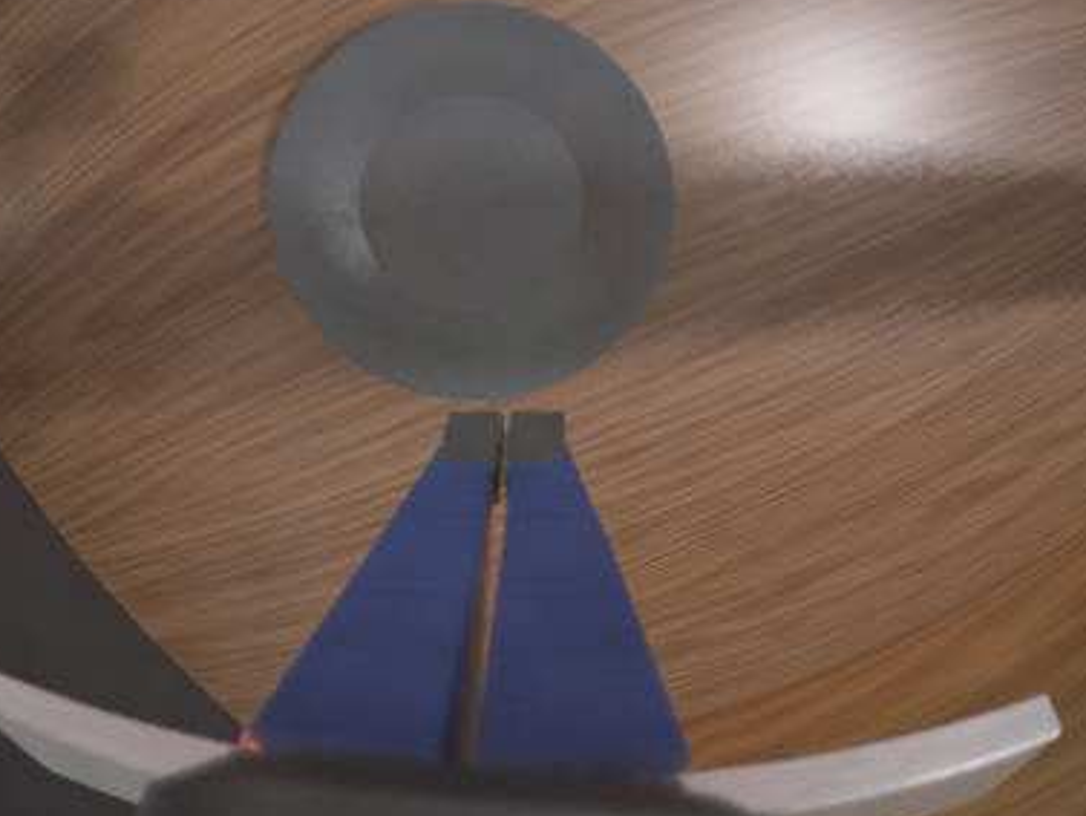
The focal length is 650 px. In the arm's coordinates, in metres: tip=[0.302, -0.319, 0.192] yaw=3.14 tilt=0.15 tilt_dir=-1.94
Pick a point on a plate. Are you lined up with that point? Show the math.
Plate: at (470, 200)
Where the gripper would land: (515, 215)
Gap right in the image ≈ -0.019 m
Gap up in the image ≈ 0.008 m
Image right, in the arm's axes = (cos(yaw), sin(yaw)) = (cos(3.14), sin(3.14)) = (-1.000, 0.002)
Image up, in the arm's axes = (-sin(yaw), cos(yaw)) = (-0.002, -1.000)
Move = gap right * image right + gap up * image up = -0.019 * (-1.000, 0.002) + 0.008 * (-0.002, -1.000) = (0.019, -0.008) m
Goal = tip + move = (0.302, -0.319) + (0.019, -0.008) = (0.321, -0.327) m
Distance to move = sqrt(0.019^2 + (-0.008)^2) = 0.021 m
Lined up (within 0.02 m)? 0.021 >= 0.02, so no
